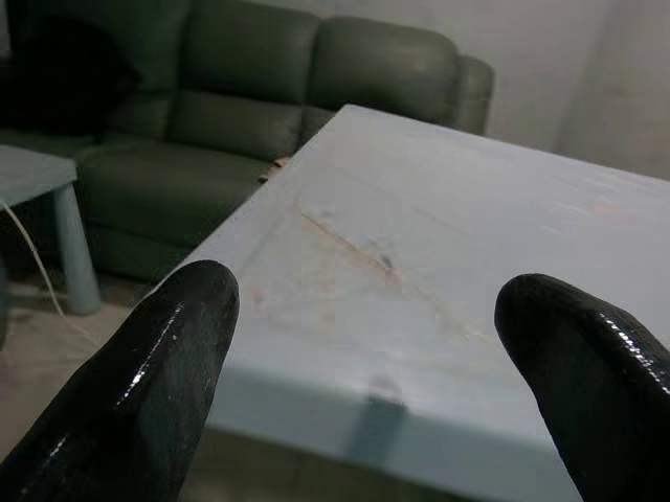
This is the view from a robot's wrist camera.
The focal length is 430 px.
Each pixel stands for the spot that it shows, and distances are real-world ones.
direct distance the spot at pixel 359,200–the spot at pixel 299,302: 19.5 centimetres
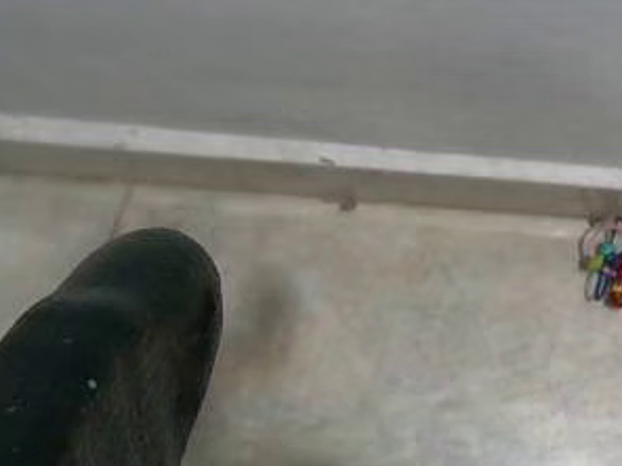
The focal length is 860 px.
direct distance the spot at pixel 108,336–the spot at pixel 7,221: 72.2 centimetres
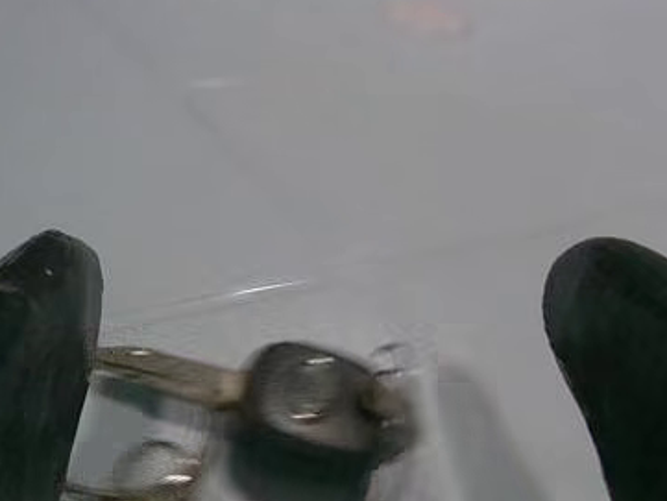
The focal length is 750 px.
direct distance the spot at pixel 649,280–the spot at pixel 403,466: 8.7 centimetres
